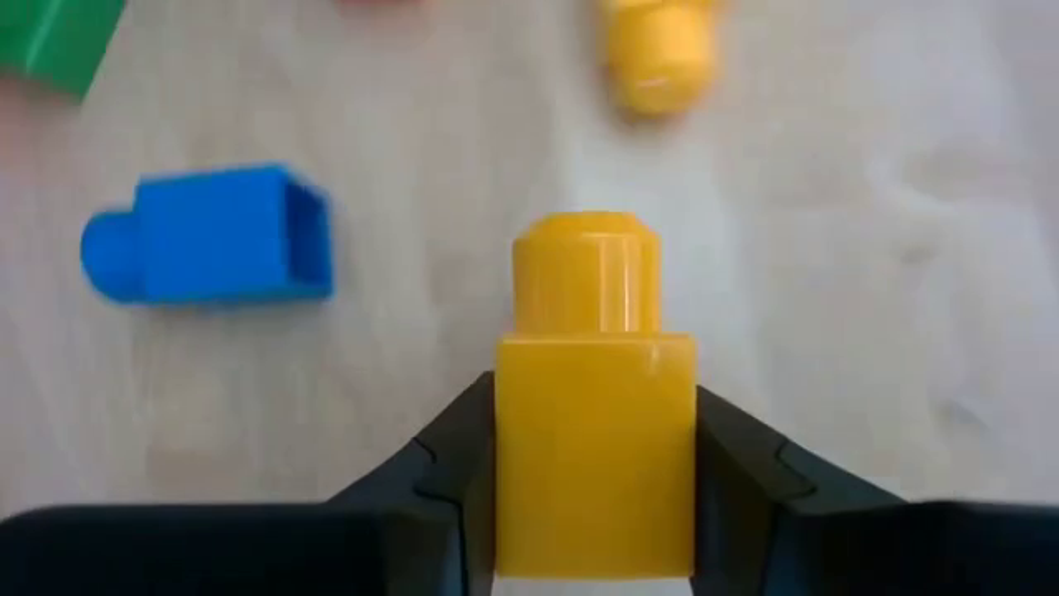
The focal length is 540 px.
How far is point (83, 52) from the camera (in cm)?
16.6
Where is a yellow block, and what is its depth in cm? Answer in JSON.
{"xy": [593, 373], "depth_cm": 8.3}
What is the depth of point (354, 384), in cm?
16.2
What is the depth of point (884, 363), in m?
0.16
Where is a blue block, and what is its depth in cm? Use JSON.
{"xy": [219, 239], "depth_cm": 13.5}
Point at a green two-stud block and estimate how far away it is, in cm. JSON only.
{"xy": [57, 32], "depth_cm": 15.7}
